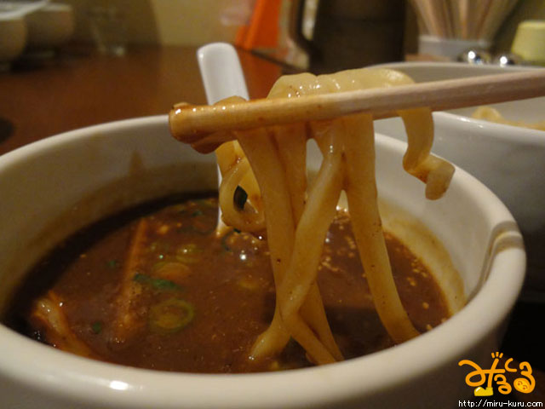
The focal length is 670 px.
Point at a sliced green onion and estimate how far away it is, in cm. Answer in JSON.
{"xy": [170, 315], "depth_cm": 18.4}
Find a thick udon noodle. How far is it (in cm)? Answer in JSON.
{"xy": [317, 204], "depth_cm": 15.7}
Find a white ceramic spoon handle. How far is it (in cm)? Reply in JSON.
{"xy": [220, 82], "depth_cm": 24.4}
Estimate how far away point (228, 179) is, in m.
0.17
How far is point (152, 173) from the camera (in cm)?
24.3
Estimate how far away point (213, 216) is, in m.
0.24
